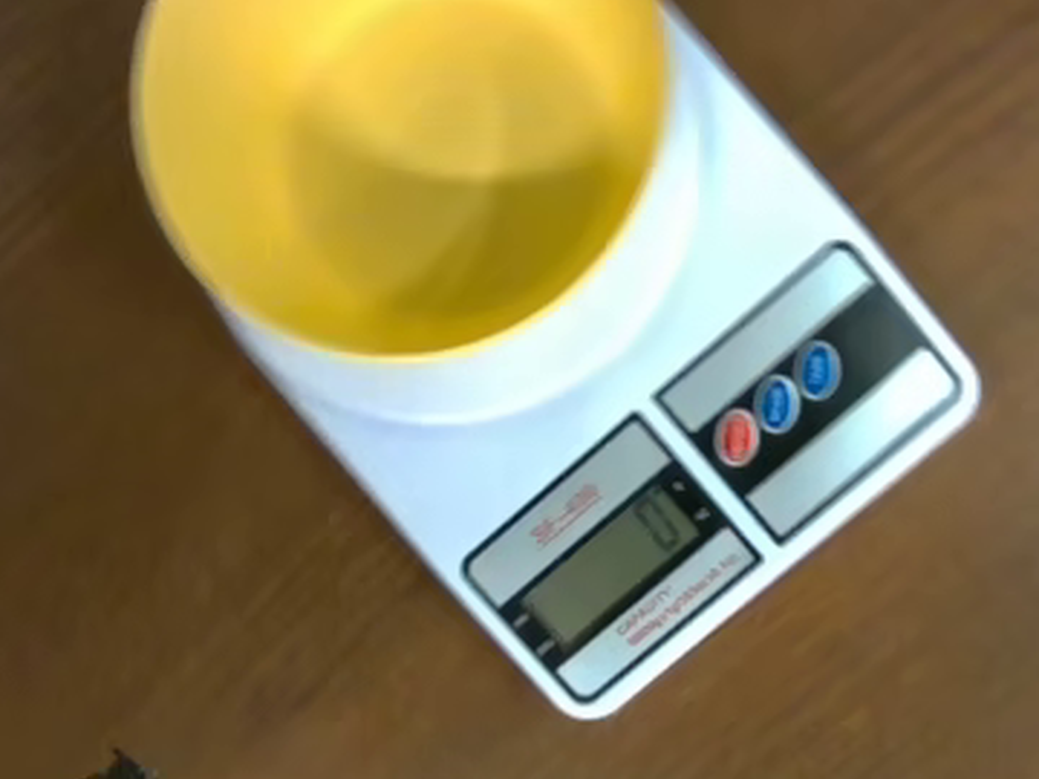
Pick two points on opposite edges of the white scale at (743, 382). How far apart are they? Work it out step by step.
Real size: about 15.3 cm
Opposite edges: (399, 530), (823, 182)
Size in the image = sqrt((823 - 399)^2 + (530 - 182)^2) = 549 px
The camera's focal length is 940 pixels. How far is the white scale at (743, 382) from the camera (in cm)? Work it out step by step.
Distance = focal length * real size / size in the image = 940 * 15.3 / 549 = 26.2 cm
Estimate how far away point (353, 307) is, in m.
0.25
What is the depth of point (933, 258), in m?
0.28
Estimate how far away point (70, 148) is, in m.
0.30
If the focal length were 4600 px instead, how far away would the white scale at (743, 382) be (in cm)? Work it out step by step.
Distance = focal length * real size / size in the image = 4600 * 15.3 / 549 = 128.2 cm
